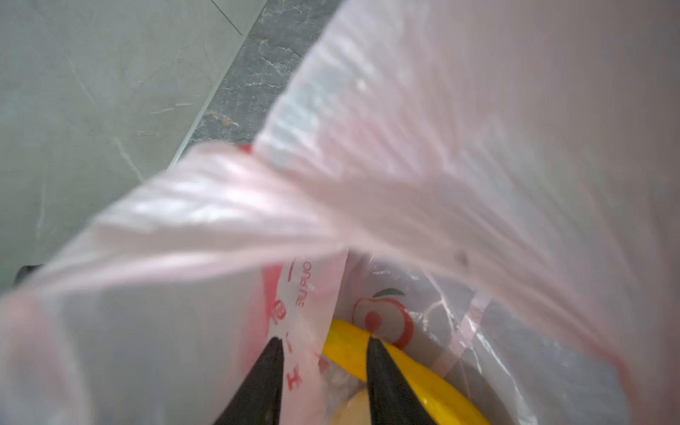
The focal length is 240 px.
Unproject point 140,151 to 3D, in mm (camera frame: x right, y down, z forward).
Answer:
(-298, -91, 377)

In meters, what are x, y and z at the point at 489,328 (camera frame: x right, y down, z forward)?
(0.109, 0.073, 0.161)

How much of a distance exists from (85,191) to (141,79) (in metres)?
0.179

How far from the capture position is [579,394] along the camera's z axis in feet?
0.459

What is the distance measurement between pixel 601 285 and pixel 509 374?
0.074 metres

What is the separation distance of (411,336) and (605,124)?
0.182 meters

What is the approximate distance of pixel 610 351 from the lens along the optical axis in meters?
0.137

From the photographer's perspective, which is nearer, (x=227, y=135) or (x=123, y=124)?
(x=227, y=135)

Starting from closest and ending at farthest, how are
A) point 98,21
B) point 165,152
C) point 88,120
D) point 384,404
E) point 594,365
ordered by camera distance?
point 384,404 → point 594,365 → point 98,21 → point 88,120 → point 165,152

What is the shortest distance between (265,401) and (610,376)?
0.642ft

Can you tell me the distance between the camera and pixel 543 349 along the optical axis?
149 millimetres

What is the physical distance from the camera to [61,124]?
0.302 metres

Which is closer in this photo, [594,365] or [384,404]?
[384,404]

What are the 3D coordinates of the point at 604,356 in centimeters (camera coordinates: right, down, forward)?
(16.0, 7.7, 13.8)

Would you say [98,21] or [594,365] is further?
[98,21]

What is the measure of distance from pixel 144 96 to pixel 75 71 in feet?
0.230

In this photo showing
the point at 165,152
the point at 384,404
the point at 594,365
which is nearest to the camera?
the point at 384,404

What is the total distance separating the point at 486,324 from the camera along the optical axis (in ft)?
0.532

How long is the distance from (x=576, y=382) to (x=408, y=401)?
15.6cm

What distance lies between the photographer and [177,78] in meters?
0.356

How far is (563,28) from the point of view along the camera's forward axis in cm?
16.7

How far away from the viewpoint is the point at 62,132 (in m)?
0.307

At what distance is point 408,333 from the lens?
181 millimetres
